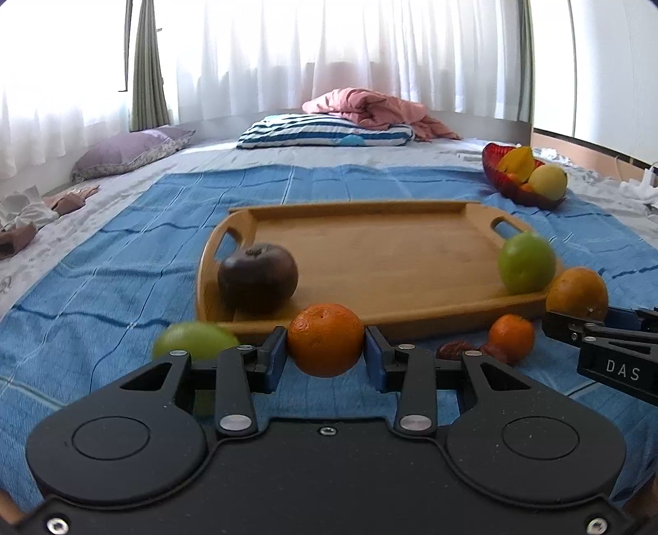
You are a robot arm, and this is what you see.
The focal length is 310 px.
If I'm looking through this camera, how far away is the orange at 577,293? around 165mm
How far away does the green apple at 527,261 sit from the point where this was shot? around 227mm
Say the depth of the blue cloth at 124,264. around 325mm
